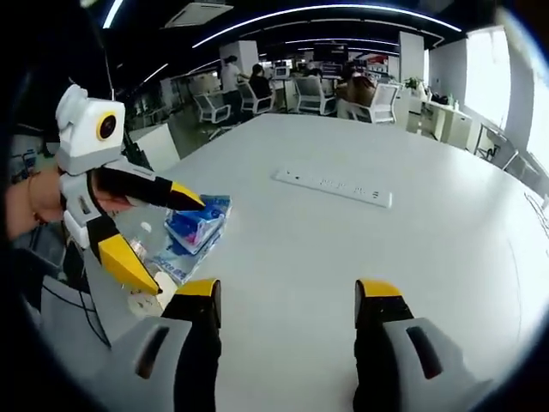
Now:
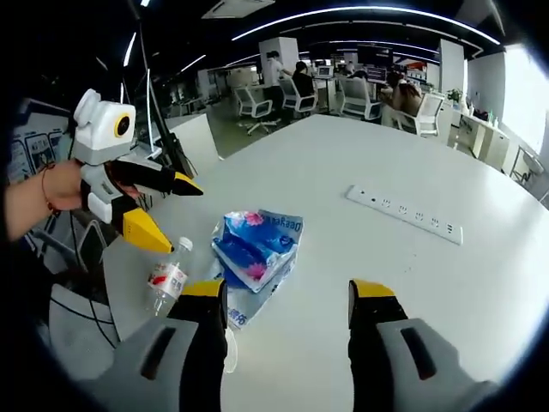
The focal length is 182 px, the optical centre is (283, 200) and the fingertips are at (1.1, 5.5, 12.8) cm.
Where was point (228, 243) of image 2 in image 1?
[175, 220]
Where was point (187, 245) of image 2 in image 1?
[147, 228]
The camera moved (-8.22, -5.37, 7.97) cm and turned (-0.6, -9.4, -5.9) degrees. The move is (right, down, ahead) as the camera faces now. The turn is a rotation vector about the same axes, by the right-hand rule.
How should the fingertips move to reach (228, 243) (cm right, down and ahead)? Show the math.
Match in image 1: (175, 220)
Lens distortion: large, but it has little effect on this depth
With the camera's turn undone = (175, 220) rotated by (0.6, 9.4, 5.9) degrees = (211, 208)
Parallax in y = 208 − 243 = -35 px
Pixels from centre = 208 − 200 = 8 px
Depth = (focal length × move down − pixels from centre × move ahead) / parallax = (182 × (-5.37) − 8 × 7.97) / (-35) = (-977.34 − 63.76) / (-35) = -1041.1 / (-35) = 29.7 cm
Right of the camera ≈ -9.5 cm
Down from the camera ≈ 7.4 cm
Offset = (right, down, depth) − fingertips = (-9.5, 7.4, 29.7) − (1.1, 5.5, 12.8) = (-10.6, 1.9, 16.9) cm
Would closing now pinch that exact spot? no
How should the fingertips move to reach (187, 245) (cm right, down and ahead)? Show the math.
Match in image 1: (147, 228)
Lens distortion: too large to triangulate
Depth by eye ≈ 29.4 cm
Right of the camera ≈ -17.8 cm
Down from the camera ≈ 8.4 cm
Offset = (right, down, depth) − fingertips = (-17.8, 8.4, 29.4) − (1.1, 5.5, 12.8) = (-18.9, 2.9, 16.6) cm
Would closing now pinch that exact spot? no
